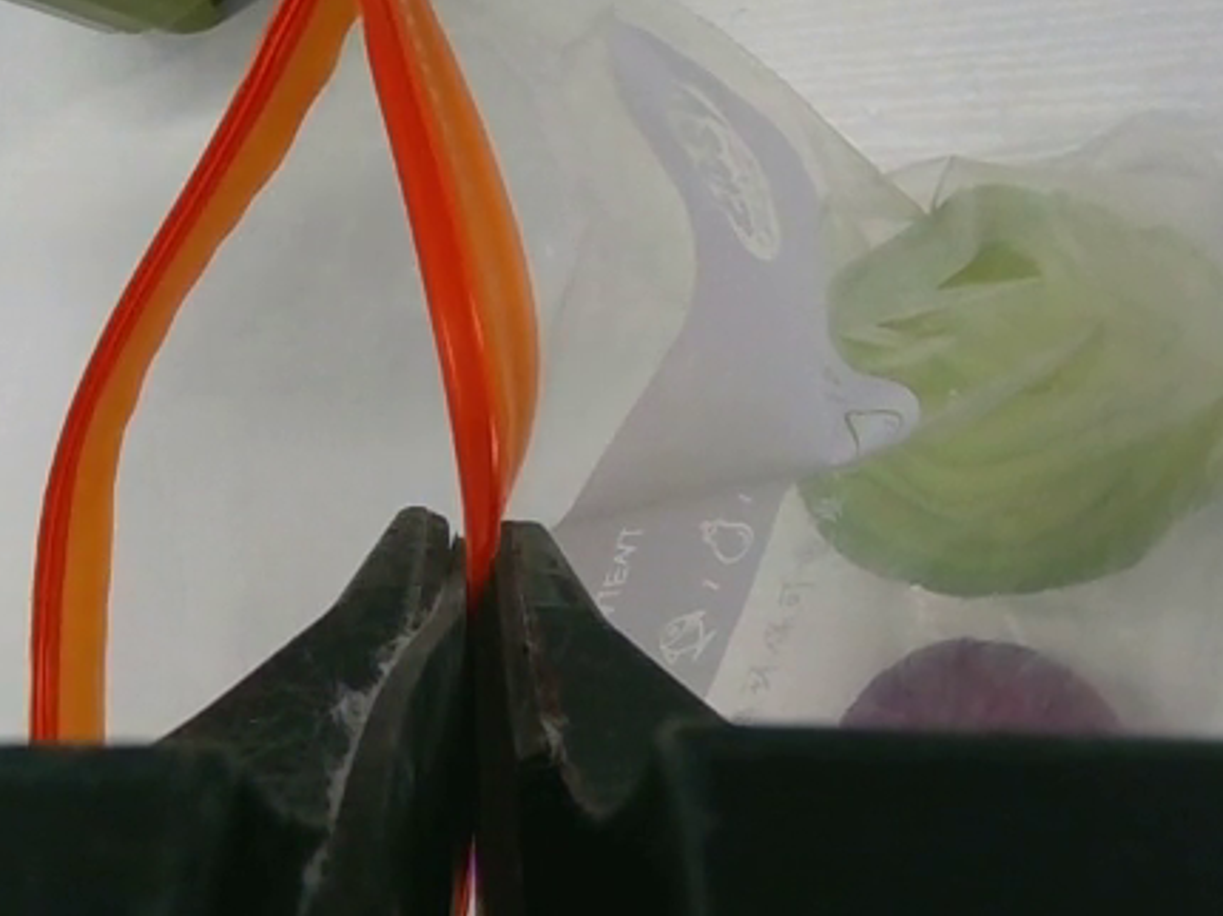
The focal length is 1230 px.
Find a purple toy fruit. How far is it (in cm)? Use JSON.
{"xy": [965, 684], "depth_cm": 33.2}
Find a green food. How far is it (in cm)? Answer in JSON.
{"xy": [1039, 311], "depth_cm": 31.7}
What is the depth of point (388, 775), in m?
0.08
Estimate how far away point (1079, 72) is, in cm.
33.2
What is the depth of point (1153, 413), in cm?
30.3
